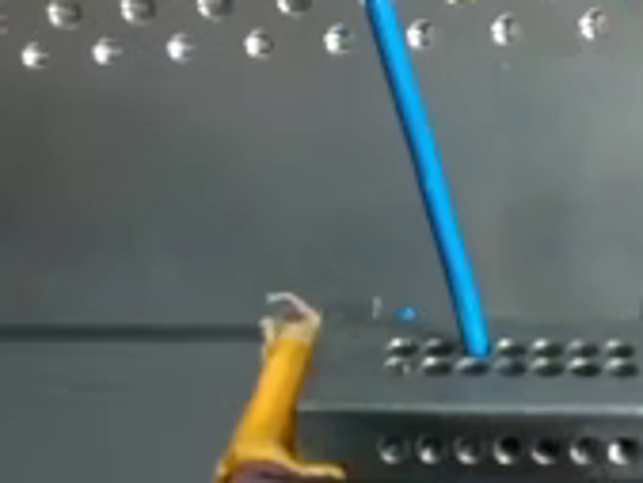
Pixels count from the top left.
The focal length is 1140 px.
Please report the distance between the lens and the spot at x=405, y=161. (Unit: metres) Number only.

0.273

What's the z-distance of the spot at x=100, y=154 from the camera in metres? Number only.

0.314

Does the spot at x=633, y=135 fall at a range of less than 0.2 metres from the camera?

no

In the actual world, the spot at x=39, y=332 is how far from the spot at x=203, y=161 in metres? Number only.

0.069

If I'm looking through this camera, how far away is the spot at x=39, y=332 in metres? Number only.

0.327

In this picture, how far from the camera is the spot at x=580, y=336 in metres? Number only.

0.118

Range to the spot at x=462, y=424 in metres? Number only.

0.109

